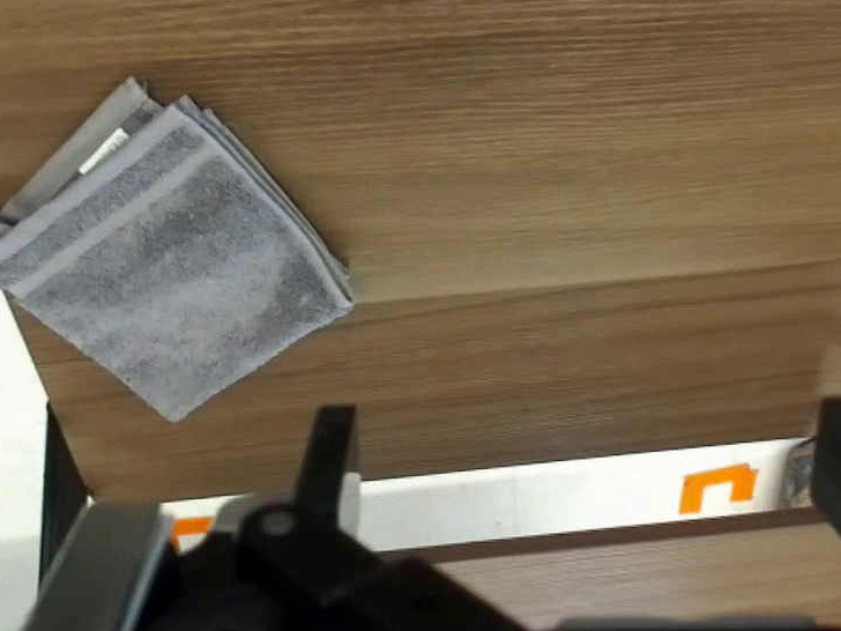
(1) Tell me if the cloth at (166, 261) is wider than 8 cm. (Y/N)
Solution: Y
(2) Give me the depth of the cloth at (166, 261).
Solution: 502 mm
